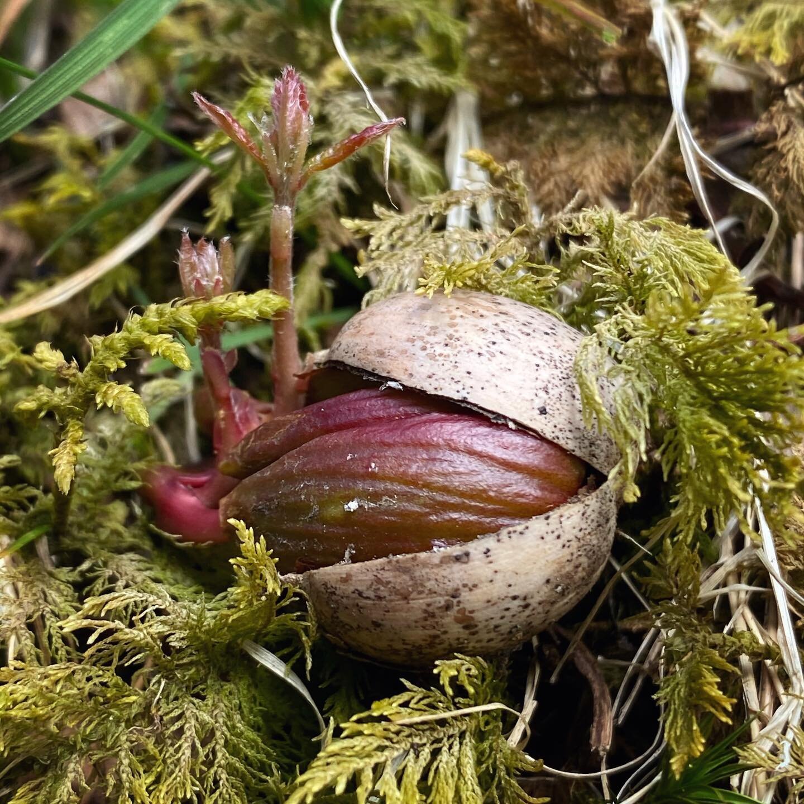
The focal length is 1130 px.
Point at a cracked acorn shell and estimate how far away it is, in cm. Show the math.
Pixel: (508, 557)
Edges: (453, 650), (492, 297)
Span in the image = sqrt((492 - 453)^2 + (650 - 297)^2) = 355 px
Real span: about 1.8 cm
Distance from the camera = focal length * real span / span in the image = 1130 * 1.8 / 355 = 5.7 cm
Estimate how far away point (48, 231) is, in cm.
8.3
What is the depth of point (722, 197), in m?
0.077
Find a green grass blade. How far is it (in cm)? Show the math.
Pixel: (124, 200)
Edges: (38, 259), (193, 163)
Span in the image = sqrt((193 - 38)^2 + (259 - 163)^2) = 182 px
Real span: about 1.2 cm
Distance from the camera = focal length * real span / span in the image = 1130 * 1.2 / 182 = 7.5 cm
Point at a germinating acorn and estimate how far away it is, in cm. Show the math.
Pixel: (436, 481)
Edges: (320, 622), (568, 326)
Span in the image = sqrt((568 - 320)^2 + (622 - 326)^2) = 386 px
Real span: about 2.0 cm
Distance from the camera = focal length * real span / span in the image = 1130 * 2.0 / 386 = 5.9 cm
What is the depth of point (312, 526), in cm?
5.9
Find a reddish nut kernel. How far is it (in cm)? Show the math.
Pixel: (391, 479)
Edges: (224, 502), (584, 466)
Span in the image = sqrt((584 - 224)^2 + (502 - 466)^2) = 362 px
Real span: about 1.9 cm
Distance from the camera = focal length * real span / span in the image = 1130 * 1.9 / 362 = 5.9 cm
